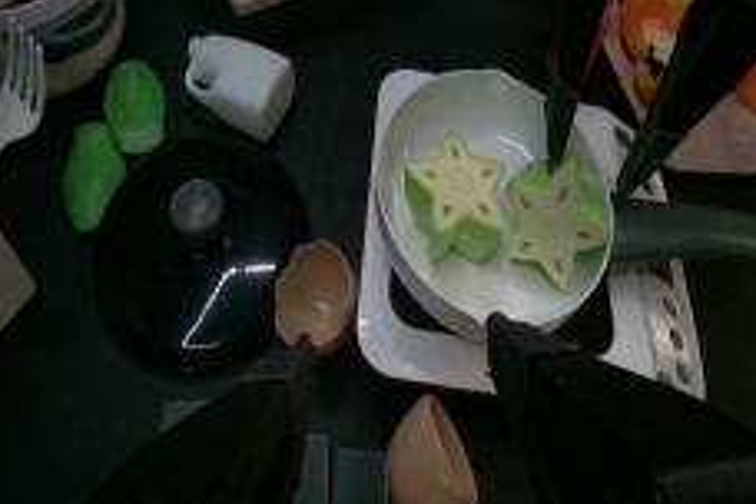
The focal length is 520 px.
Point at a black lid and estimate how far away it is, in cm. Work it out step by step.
Position in the image: (193, 253)
Endpoints: (109, 221), (272, 286)
Apparent size = sqrt((272 - 109)**2 + (286 - 221)**2) = 175 px
True size ~ 9.1 cm
Distance from the camera = focal length * true size / apparent size = 520 * 9.1 / 175 = 27.0 cm
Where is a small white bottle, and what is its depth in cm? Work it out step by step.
Position in the image: (240, 77)
Endpoints: (189, 57), (287, 106)
Apparent size = sqrt((287 - 189)**2 + (106 - 57)**2) = 110 px
True size ~ 6.2 cm
Distance from the camera = focal length * true size / apparent size = 520 * 6.2 / 110 = 29.3 cm
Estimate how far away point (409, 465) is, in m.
0.216
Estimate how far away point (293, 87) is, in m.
0.322
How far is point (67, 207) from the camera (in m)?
0.280
